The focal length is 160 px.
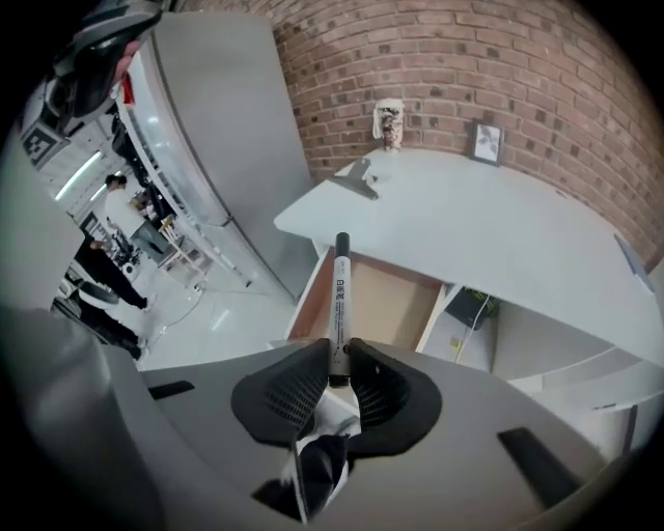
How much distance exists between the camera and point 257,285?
3.678ft

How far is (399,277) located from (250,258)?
60.7 centimetres

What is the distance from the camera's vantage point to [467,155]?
0.404 metres

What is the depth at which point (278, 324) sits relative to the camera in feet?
3.122

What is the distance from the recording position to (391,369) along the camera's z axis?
6.5 centimetres

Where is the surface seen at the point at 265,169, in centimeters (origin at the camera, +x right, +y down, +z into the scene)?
(-29.9, -39.2, 55.3)

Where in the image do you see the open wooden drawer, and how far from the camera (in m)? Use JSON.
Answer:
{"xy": [379, 302], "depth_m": 0.400}

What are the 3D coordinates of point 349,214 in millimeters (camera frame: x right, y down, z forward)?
(19, -84, 251)

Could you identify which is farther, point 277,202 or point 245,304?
point 245,304

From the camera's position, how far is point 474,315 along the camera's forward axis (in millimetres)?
713

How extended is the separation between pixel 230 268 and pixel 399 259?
1290 mm

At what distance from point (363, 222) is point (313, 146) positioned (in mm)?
757

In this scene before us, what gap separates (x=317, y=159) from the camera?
760 millimetres

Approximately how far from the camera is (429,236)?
0.187 metres

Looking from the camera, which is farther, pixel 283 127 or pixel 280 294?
pixel 280 294

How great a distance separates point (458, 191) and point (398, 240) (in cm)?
20.9

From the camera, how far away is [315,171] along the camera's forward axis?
32.77 inches

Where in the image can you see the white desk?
(488, 224)

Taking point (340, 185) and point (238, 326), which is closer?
point (340, 185)

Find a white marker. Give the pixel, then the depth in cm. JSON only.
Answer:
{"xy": [339, 295], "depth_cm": 12.4}
